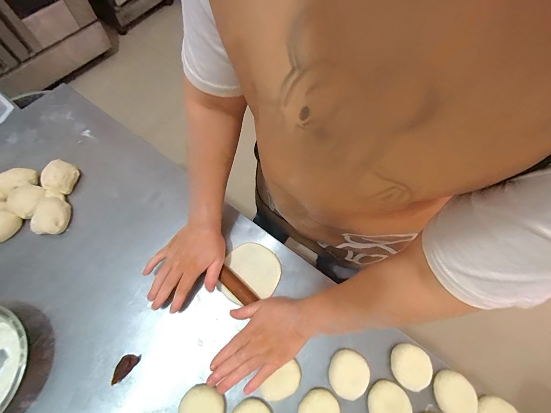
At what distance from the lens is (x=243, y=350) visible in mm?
400

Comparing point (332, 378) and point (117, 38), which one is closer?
point (332, 378)

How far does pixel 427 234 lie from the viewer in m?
0.265

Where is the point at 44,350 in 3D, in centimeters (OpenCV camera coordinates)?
(-39.5, 24.5, 44.5)

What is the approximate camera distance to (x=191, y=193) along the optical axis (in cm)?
42.5

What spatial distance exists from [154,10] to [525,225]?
2463mm

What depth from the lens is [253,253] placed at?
0.512 meters

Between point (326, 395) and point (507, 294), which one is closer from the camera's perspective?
point (507, 294)

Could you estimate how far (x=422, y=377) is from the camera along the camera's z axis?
0.440m

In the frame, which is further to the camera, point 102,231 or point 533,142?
point 102,231

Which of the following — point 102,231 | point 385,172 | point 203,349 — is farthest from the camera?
point 102,231

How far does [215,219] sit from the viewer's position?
0.457 metres

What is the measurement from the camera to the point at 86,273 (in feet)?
1.626

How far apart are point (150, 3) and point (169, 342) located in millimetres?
2272

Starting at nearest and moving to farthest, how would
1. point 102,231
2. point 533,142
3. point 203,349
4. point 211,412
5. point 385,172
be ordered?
point 533,142 < point 385,172 < point 211,412 < point 203,349 < point 102,231

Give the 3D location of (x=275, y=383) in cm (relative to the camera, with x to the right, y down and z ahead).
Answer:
(0.0, 29.1, 42.8)

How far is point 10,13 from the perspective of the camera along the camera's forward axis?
123.5 cm

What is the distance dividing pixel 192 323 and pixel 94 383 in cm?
17.4

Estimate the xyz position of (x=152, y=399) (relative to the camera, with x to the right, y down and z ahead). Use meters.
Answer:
(-0.201, 0.315, 0.424)

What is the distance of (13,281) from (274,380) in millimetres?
500

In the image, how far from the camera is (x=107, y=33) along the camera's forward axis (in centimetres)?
164.0

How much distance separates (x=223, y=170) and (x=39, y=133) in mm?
504

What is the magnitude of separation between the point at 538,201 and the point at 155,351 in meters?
0.535
